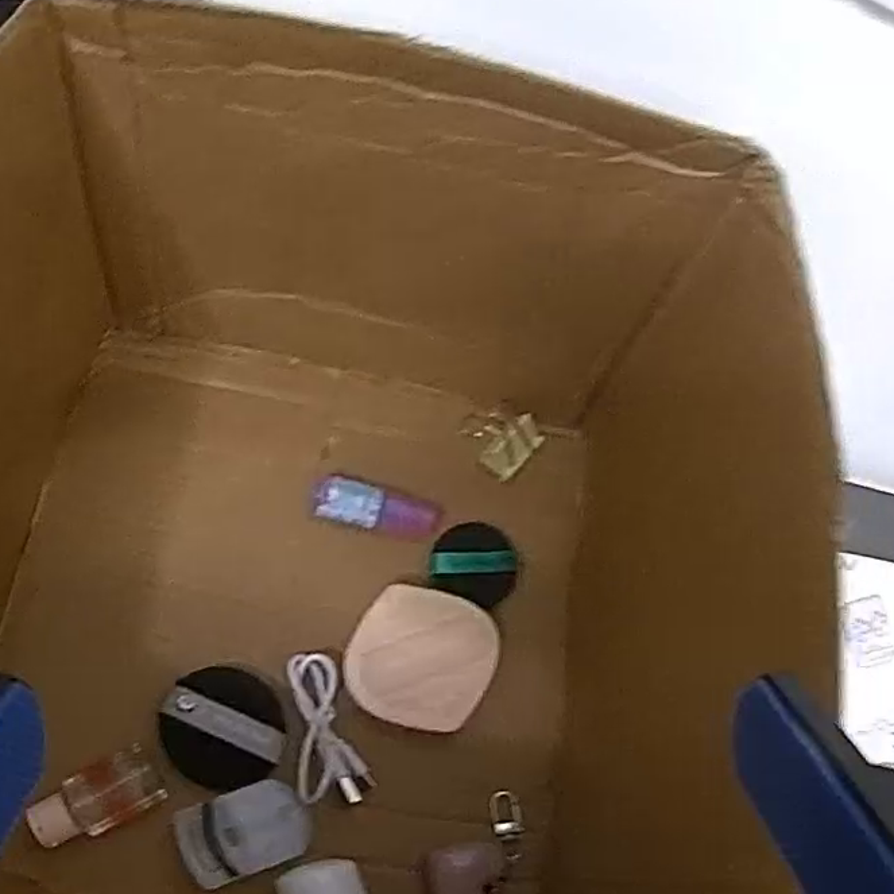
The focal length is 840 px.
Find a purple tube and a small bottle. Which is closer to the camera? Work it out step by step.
Purple tube: at (375, 507), depth ≈ 37.6 cm
Small bottle: at (93, 794), depth ≈ 30.0 cm
Comparison: 30.0 < 37.6
Closer to the camera: small bottle
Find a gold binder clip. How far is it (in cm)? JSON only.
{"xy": [504, 442], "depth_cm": 40.9}
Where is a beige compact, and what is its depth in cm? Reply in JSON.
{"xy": [422, 660], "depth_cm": 34.5}
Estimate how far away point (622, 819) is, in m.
0.26
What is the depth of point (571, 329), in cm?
35.8
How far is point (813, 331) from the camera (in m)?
0.21
